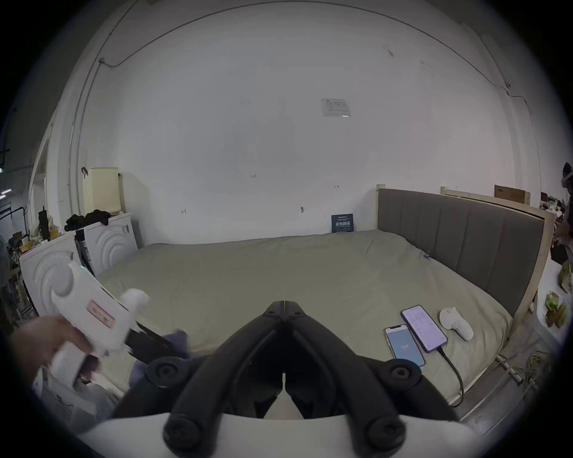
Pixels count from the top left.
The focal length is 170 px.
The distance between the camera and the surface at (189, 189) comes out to 1214 mm.
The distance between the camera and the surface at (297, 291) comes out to 572 mm.
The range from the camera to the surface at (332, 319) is 427 mm.
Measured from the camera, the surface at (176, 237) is 1311 mm away.
